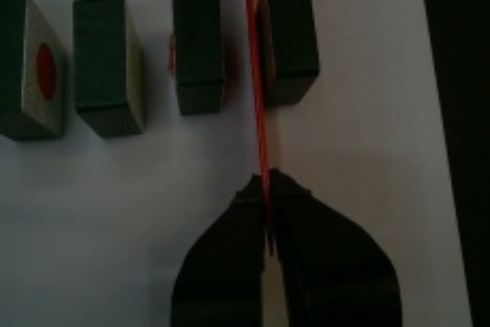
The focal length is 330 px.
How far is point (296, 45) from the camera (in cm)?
13.3
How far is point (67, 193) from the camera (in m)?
0.148
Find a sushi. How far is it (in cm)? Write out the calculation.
Position in the image: (197, 48)
Endpoints: (174, 48), (223, 46)
Size in the image = √((223 − 174)² + (48 − 46)²) = 49 px
Real size ≈ 1.9 cm
Distance = focal length × real size / size in the image = 330 × 1.9 / 49 = 12.8 cm
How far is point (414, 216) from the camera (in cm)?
16.6
